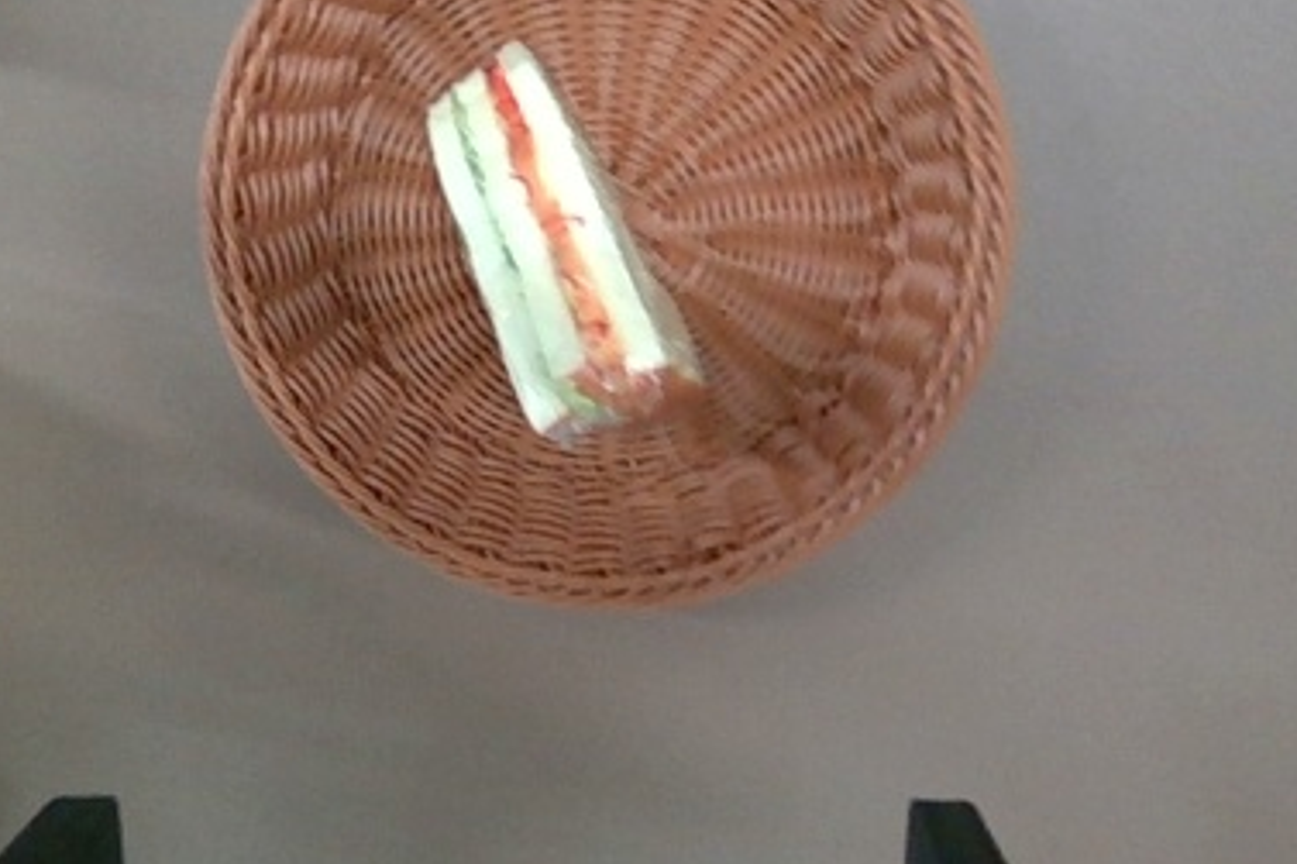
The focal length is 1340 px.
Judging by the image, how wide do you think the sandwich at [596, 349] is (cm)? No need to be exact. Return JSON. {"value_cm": 5}
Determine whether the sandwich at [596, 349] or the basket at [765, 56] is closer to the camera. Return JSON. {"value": "sandwich"}
